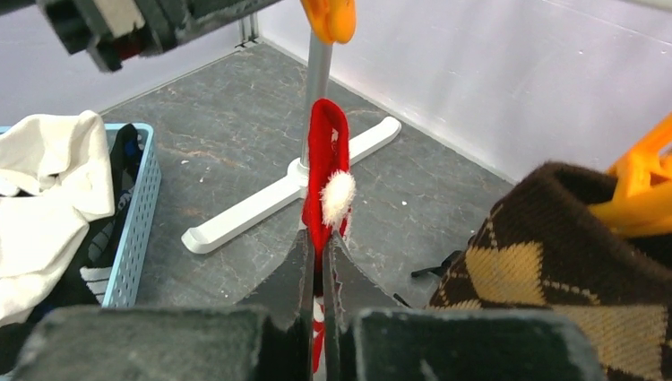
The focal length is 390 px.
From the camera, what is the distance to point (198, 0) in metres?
0.10

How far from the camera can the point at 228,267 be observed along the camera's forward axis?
45.8 cm

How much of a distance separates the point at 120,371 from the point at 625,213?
105 millimetres

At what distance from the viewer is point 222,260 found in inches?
18.23

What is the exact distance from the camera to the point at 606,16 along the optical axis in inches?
17.32

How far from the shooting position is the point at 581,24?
45.8cm

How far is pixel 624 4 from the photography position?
0.42 meters

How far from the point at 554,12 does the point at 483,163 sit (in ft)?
0.75

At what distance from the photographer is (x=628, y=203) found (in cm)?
9.0

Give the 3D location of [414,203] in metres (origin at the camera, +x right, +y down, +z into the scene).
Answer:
(0.110, 0.018, 0.550)

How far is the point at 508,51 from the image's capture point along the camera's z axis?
528 mm

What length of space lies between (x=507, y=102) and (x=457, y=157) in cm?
10.8

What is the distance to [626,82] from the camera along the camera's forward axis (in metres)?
0.46

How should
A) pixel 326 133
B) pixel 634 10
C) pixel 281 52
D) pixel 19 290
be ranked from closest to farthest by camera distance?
1. pixel 326 133
2. pixel 19 290
3. pixel 634 10
4. pixel 281 52

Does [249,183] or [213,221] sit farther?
[249,183]

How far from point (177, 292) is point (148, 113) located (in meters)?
0.34

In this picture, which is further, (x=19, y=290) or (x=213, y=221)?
(x=213, y=221)

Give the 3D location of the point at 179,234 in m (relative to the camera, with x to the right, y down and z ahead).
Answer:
(-0.198, 0.055, 0.481)

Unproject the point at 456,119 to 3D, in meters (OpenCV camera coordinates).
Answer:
(0.195, -0.115, 0.635)

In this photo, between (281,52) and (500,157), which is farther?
(281,52)

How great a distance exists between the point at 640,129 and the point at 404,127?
12.31 inches

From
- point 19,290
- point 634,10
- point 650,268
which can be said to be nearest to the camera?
point 650,268

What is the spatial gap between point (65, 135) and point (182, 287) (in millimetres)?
198
